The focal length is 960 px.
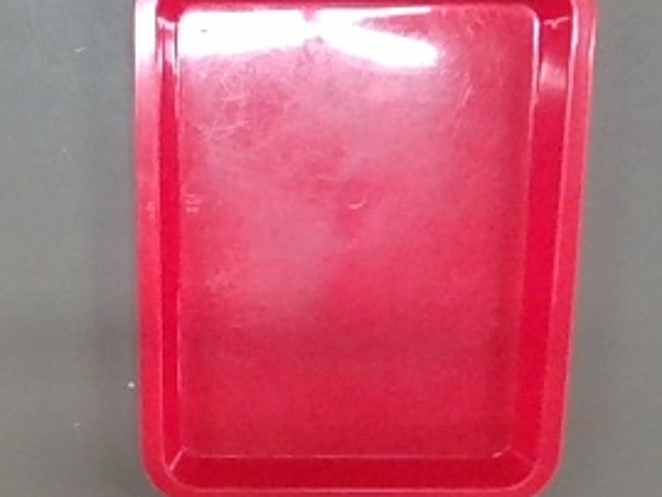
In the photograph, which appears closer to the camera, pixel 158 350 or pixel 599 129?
pixel 158 350

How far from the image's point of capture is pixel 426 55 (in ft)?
1.960

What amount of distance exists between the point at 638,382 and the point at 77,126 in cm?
39.2

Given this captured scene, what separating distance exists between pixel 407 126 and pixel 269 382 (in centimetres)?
18.1

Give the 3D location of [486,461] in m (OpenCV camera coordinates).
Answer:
(0.101, 0.140, 0.627)

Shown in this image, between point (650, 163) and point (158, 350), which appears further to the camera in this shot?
point (650, 163)

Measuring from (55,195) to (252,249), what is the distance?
0.416 feet

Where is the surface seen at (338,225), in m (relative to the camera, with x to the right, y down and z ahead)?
(0.003, -0.013, 0.604)

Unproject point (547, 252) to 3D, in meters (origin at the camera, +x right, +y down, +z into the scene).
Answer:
(0.130, 0.004, 0.603)

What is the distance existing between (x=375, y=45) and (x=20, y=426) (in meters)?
0.327

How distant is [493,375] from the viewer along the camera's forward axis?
62.6 centimetres

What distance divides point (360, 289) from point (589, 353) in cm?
15.4

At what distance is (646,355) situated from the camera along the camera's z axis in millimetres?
634

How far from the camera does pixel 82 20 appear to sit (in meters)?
0.574

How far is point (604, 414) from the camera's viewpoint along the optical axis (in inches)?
25.02

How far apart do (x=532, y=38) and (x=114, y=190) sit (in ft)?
0.878

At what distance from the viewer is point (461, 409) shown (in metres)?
0.627

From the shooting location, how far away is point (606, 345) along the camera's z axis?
630mm

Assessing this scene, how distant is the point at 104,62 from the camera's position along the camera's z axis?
1.896ft

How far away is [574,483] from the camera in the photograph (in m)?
0.639
